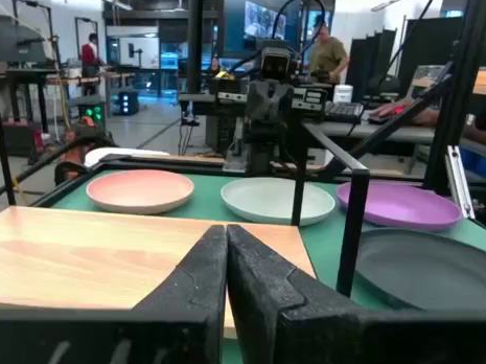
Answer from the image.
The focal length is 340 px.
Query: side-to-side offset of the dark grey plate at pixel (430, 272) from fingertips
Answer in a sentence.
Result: The horizontal offset in the image from the tool tip to the dark grey plate at pixel (430, 272) is 10.7 in to the right.
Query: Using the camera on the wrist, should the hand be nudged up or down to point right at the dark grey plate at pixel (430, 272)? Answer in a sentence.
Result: To point straight at the dark grey plate at pixel (430, 272), the robot's hand shifts in its camera picture down.
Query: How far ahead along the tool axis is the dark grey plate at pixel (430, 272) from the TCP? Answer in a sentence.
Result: Along where the gripper points, the separation between its tips and the dark grey plate at pixel (430, 272) is 9.8 in.
